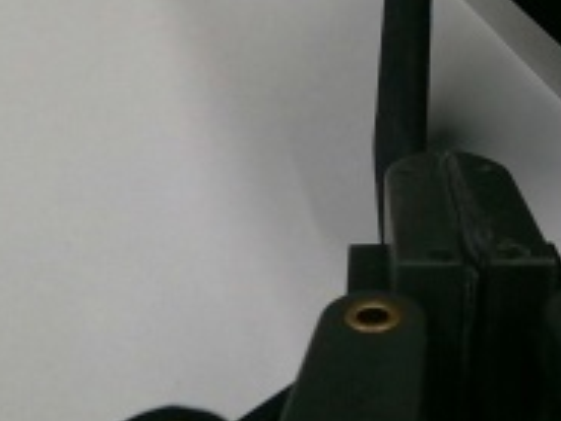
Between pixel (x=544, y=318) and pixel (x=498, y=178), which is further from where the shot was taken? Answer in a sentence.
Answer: Pixel (x=498, y=178) lies farther out.
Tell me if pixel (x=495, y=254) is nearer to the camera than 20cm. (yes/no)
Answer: yes
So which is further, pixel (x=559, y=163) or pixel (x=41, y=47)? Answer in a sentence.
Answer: That would be pixel (x=41, y=47).
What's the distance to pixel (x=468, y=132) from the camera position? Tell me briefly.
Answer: Estimated at 21.1cm.
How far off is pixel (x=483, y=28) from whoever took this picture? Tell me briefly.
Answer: Depth: 23.7cm.
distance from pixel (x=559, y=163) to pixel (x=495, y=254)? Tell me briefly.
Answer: About 14.0cm.
